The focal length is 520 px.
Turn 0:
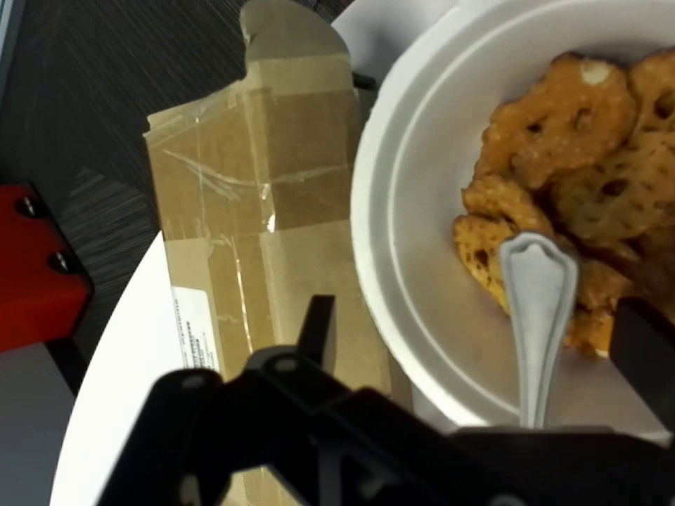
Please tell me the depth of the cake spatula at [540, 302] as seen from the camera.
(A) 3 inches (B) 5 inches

(B) 5 inches

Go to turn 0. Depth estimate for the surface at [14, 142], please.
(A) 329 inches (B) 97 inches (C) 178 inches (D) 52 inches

(B) 97 inches

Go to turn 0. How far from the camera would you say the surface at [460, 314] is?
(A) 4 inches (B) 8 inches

(B) 8 inches

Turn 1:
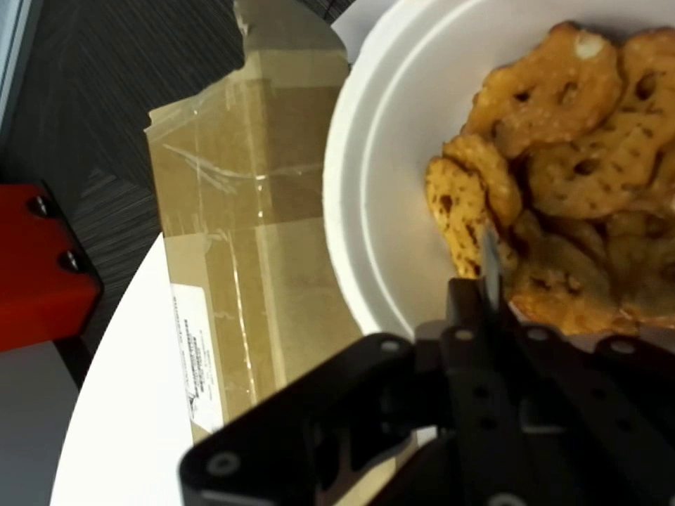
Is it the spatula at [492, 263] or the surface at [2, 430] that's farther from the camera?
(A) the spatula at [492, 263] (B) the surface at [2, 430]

(B) the surface at [2, 430]

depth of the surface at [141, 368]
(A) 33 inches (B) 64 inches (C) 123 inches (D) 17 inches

(D) 17 inches

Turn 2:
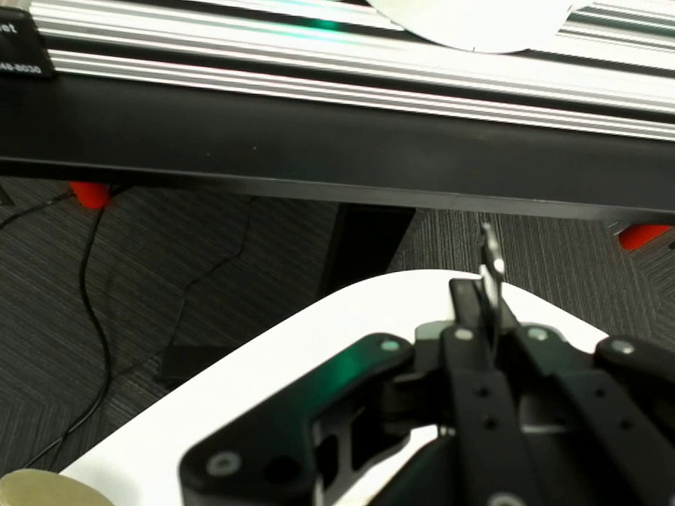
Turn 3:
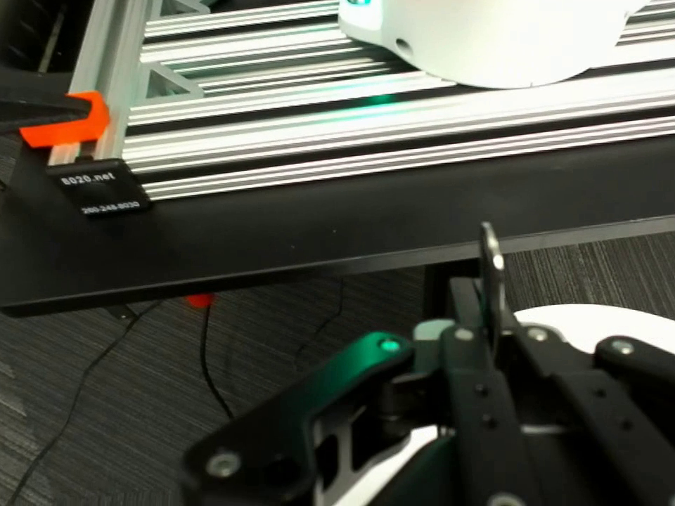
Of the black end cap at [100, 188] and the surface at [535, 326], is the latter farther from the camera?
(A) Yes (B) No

(B) No

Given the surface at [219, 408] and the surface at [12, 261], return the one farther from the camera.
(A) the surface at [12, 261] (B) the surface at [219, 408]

(B) the surface at [219, 408]

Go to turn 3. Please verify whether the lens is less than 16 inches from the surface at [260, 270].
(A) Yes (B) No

(A) Yes

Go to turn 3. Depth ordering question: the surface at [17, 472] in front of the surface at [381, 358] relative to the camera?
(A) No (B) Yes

(A) No

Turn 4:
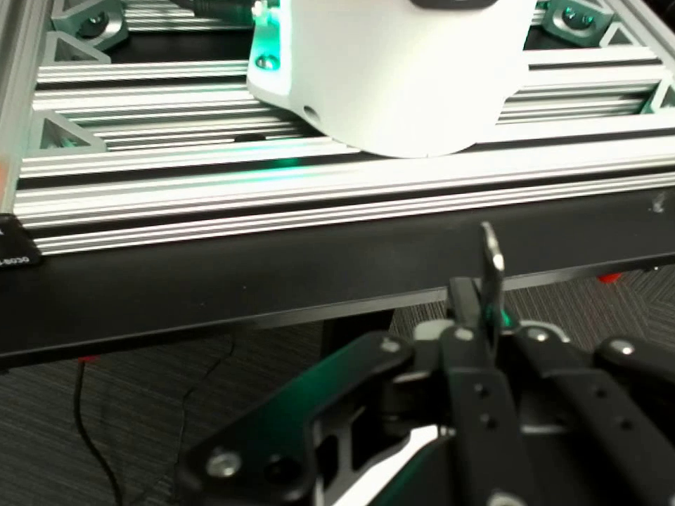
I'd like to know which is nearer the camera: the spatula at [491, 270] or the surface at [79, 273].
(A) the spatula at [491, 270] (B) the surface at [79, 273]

(A) the spatula at [491, 270]

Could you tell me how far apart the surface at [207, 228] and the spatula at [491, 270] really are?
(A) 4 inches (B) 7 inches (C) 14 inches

(B) 7 inches

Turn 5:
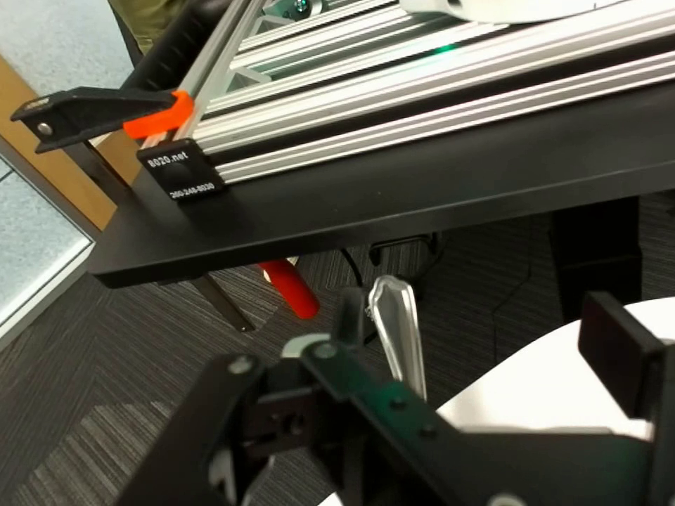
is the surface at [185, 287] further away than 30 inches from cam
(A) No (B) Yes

(B) Yes

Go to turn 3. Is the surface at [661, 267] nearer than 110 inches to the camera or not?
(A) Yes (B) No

(A) Yes

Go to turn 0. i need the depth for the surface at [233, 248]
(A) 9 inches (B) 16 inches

(A) 9 inches

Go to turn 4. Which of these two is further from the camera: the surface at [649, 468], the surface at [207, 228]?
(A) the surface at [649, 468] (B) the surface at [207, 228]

(B) the surface at [207, 228]

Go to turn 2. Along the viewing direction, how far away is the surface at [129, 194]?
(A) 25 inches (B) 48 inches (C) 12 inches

(B) 48 inches

